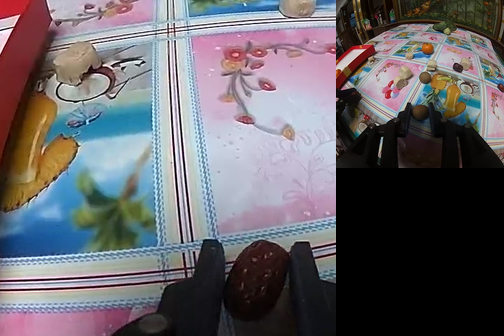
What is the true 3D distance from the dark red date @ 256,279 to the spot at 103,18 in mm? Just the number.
200
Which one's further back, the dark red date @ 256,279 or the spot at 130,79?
spot at 130,79
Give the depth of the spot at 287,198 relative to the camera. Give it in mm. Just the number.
140
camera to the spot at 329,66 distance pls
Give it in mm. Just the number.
184
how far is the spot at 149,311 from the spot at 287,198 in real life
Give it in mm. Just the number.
67
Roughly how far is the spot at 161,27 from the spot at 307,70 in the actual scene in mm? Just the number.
94
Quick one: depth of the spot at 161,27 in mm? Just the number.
224
